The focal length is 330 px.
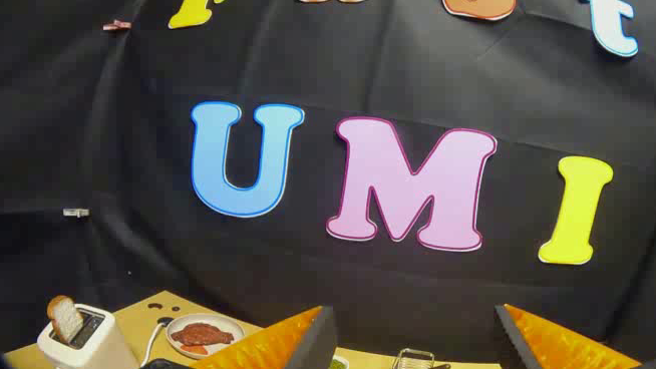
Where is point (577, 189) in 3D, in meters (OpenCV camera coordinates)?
(0.543, 0.014, 0.575)

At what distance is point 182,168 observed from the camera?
868mm

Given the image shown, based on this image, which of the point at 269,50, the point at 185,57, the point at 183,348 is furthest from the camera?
the point at 185,57

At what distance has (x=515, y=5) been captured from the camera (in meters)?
0.585

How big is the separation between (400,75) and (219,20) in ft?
1.907

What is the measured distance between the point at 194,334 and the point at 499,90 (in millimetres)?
962

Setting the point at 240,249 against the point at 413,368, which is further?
the point at 240,249

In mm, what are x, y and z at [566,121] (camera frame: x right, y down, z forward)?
(514, -164, 573)

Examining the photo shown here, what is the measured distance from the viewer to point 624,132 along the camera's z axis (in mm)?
527

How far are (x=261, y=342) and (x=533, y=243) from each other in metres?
0.692

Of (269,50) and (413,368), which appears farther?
(269,50)

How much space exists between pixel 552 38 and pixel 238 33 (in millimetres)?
806

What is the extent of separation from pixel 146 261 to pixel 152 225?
0.165m

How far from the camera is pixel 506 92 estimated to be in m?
0.610

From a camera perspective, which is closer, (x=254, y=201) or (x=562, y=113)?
(x=562, y=113)

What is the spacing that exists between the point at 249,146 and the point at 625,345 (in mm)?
1212

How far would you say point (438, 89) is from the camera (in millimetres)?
652

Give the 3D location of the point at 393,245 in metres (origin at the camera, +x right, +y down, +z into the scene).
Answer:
(0.140, 0.154, 0.701)

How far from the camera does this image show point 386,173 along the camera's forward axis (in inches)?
27.32

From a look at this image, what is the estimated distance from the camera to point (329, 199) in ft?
2.417

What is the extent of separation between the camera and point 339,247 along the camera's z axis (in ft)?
2.421

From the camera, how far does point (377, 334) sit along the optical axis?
729 millimetres

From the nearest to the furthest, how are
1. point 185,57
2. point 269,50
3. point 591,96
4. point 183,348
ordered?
point 591,96
point 183,348
point 269,50
point 185,57
